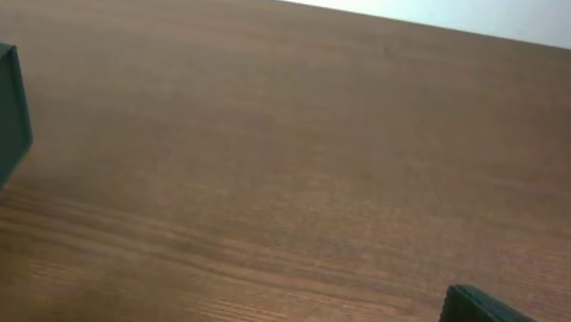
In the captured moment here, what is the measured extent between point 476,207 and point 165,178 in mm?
230

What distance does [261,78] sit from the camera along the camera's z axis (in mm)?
449

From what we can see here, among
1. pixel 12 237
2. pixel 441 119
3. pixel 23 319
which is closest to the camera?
pixel 23 319

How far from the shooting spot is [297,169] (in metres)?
0.363

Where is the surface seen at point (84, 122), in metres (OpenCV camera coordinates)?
(-0.160, -0.031, 0.353)

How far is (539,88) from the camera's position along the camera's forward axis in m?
0.537

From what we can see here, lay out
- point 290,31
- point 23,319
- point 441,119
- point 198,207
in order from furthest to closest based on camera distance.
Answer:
point 290,31, point 441,119, point 198,207, point 23,319

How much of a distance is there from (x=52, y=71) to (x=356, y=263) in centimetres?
30.5

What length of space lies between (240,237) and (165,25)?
294 mm

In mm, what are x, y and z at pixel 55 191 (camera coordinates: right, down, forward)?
(-154, 21, 297)

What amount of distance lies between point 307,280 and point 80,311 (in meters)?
0.132

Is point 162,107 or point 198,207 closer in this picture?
point 198,207

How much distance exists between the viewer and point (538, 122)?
48.4 cm

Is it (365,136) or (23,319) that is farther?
(365,136)

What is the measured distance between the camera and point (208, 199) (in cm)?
32.1

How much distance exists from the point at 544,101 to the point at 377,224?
0.287 metres

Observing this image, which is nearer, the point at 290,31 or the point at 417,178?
the point at 417,178

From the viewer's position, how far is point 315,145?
39.0 cm

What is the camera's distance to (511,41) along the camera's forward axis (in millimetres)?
620

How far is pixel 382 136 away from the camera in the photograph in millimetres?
417

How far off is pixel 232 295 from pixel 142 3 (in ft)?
1.278

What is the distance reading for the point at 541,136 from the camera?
0.465m

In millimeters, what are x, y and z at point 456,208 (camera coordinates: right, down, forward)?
(123, 34, 368)
